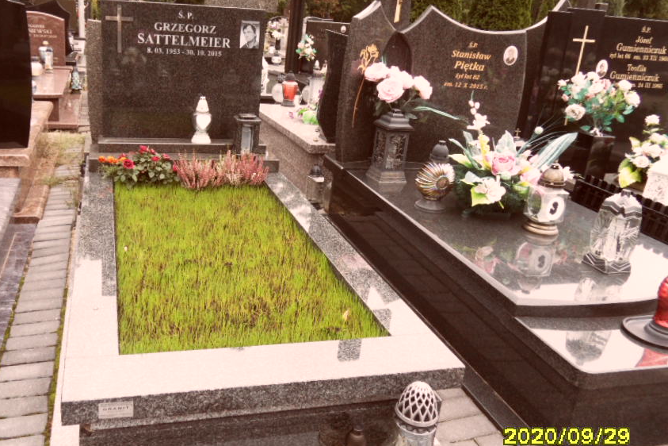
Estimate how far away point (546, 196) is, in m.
2.437
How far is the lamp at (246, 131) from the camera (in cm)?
327.7
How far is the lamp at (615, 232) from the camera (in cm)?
220.1
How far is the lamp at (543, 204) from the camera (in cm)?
250.9
